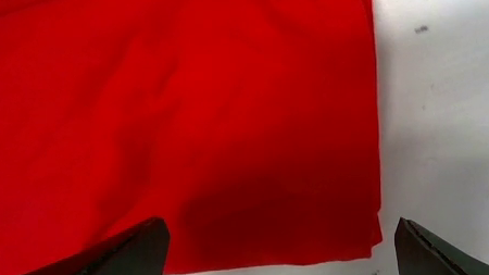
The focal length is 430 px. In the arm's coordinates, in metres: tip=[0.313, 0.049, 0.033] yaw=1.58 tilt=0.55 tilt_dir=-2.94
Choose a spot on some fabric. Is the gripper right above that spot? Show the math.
Fabric: at (172, 67)
Spot straight below the gripper: (289, 207)
Error right in the image ≈ -0.044 m
Error up in the image ≈ 0.052 m
Image right, in the arm's axes = (cos(yaw), sin(yaw)) = (cos(1.58), sin(1.58)) = (-0.009, 1.000)
Image up, in the arm's axes = (-sin(yaw), cos(yaw)) = (-1.000, -0.009)
Move = error right × image right + error up × image up = -0.044 × (-0.009, 1.000) + 0.052 × (-1.000, -0.009) = (-0.052, -0.044) m
New position = tip + move = (0.313, 0.049) + (-0.052, -0.044) = (0.261, 0.005) m
Distance to move = √((-0.052)² + (-0.044)²) = 0.068 m
Lined up (within 0.02 m)? 0.068 ≥ 0.02, so no
